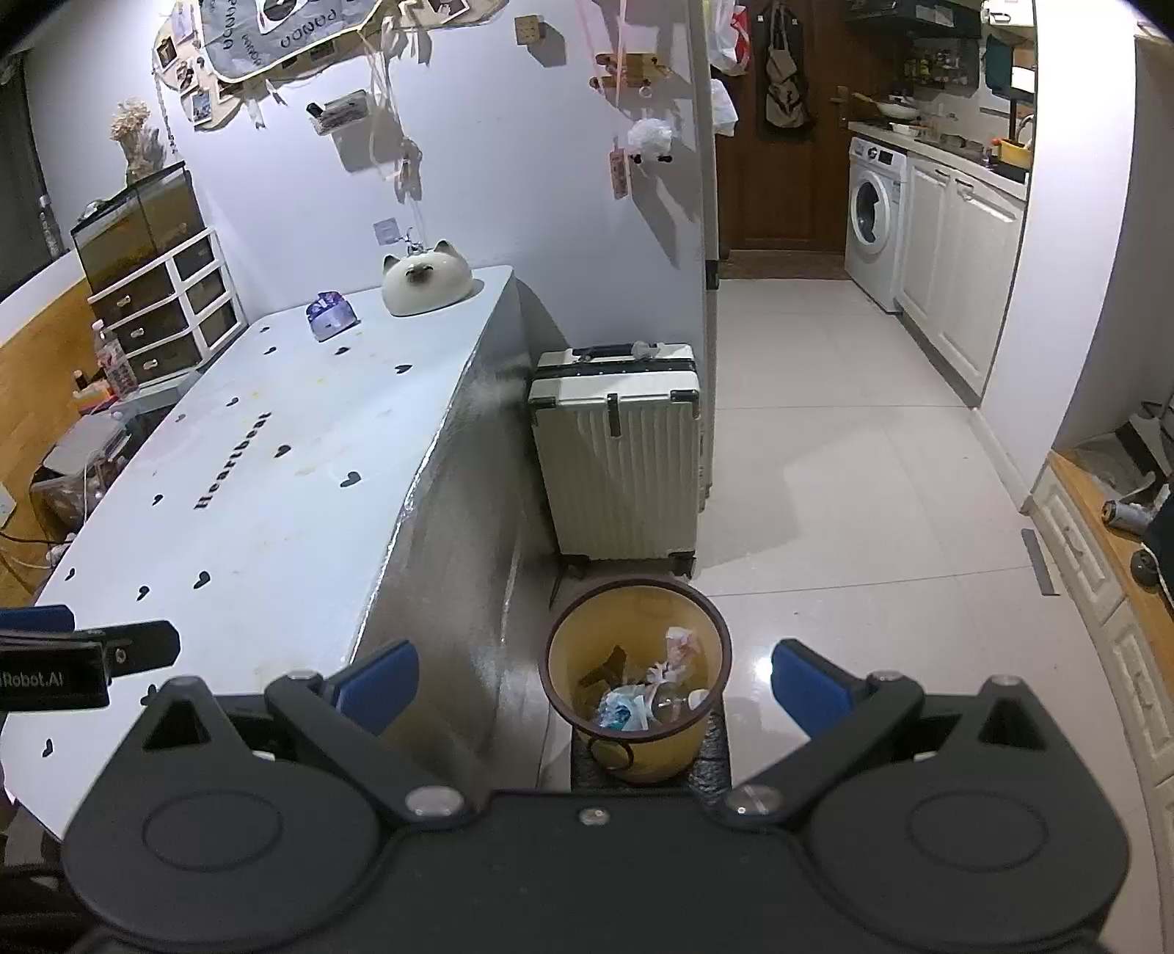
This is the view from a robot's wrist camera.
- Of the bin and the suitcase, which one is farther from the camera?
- the suitcase
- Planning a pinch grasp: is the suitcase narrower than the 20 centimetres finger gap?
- nope
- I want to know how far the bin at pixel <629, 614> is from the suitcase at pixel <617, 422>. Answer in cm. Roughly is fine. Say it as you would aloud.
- forty-three centimetres
